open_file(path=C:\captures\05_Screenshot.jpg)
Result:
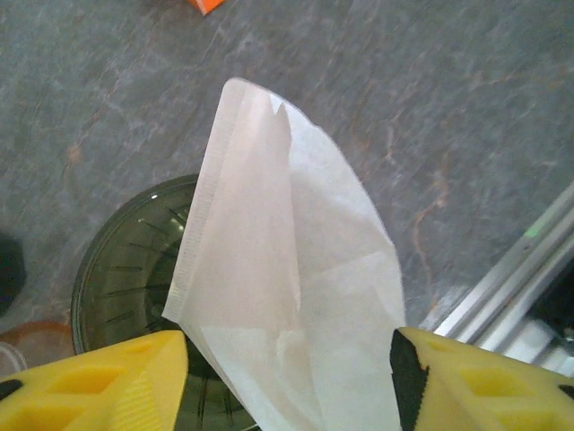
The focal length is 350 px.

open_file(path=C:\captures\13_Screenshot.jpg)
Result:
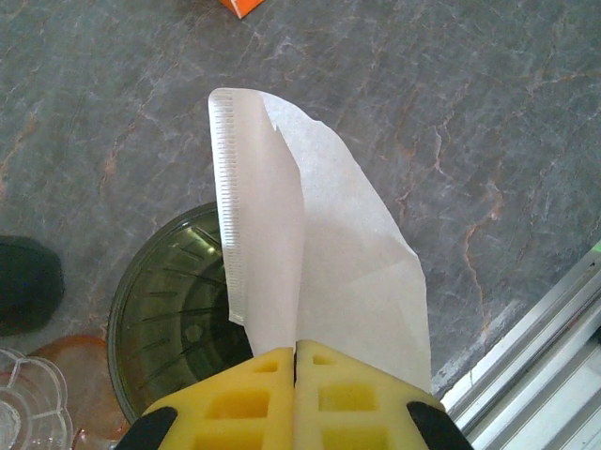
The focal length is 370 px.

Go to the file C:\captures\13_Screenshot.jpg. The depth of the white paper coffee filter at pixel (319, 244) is 113 mm.
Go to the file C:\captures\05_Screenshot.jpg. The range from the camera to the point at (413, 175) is 341 mm.
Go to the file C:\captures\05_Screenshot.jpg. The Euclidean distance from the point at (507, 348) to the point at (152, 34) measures 462 mm.
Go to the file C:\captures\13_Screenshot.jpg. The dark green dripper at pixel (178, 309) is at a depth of 168 mm.
